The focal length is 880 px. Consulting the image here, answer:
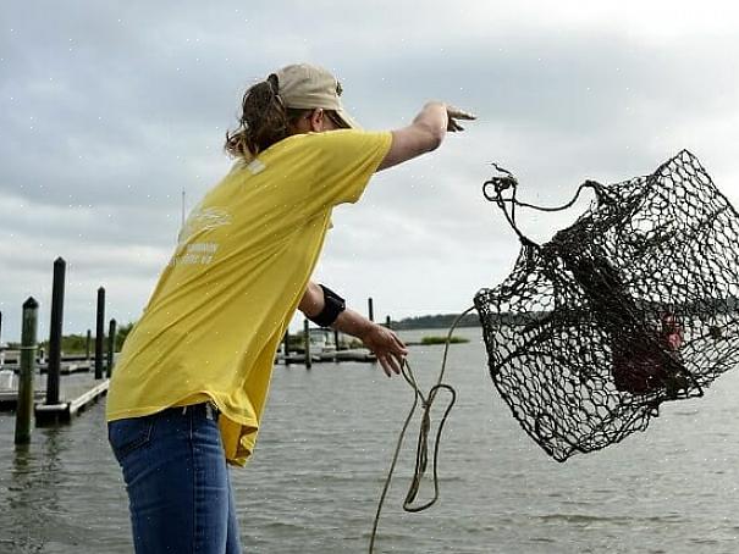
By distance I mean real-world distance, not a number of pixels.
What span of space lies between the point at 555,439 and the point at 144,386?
5.74ft

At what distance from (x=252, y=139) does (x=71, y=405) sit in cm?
1971

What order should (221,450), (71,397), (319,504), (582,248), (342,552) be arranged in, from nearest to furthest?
1. (221,450)
2. (582,248)
3. (342,552)
4. (319,504)
5. (71,397)

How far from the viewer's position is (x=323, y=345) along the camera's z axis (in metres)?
59.1

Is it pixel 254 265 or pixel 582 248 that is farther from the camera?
pixel 582 248

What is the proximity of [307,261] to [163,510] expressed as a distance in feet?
2.62

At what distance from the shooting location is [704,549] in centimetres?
951

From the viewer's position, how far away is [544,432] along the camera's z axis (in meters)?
3.43

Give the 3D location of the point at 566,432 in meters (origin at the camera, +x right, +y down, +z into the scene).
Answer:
(0.75, 0.60, 3.40)

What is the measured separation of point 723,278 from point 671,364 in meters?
0.65

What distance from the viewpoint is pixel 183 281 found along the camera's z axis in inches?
96.9

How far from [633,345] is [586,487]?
1005cm

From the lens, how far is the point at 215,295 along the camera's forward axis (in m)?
2.41

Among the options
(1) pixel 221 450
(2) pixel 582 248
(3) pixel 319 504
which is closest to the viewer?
(1) pixel 221 450

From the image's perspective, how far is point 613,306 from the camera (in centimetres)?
323

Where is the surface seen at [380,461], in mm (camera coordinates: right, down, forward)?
(189, 3203, 15270)

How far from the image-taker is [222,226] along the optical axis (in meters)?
2.48

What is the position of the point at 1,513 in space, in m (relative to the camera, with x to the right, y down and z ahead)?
(-4.69, 3.01, 11.10)

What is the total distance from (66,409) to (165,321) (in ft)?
62.8

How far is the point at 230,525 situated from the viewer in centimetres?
261

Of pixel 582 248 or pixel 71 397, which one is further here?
pixel 71 397

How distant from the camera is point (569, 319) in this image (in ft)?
10.8
